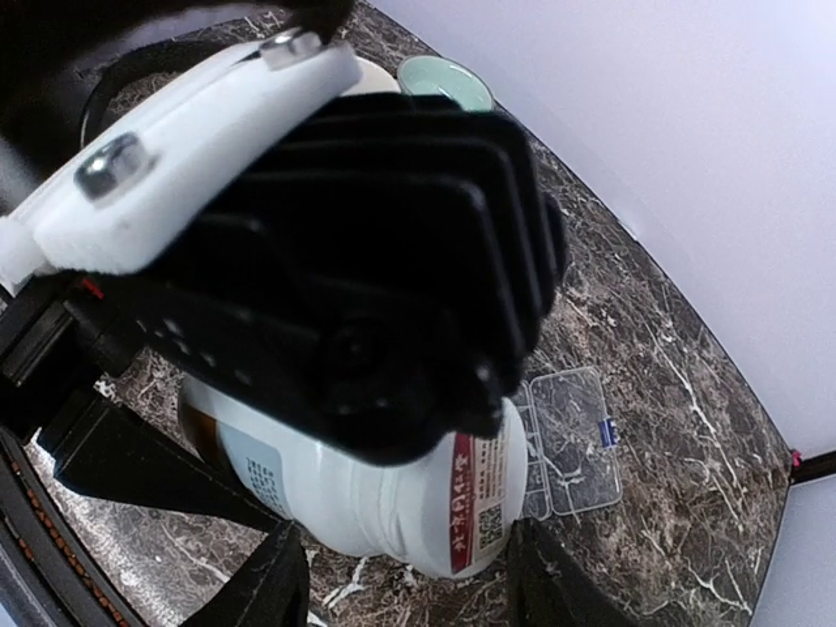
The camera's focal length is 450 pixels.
The white pill bottle at (439, 512): lateral and vertical shift needed to align the TCP? Give it in meters. Digits only. Positive means right and up. (0.01, 0.02)
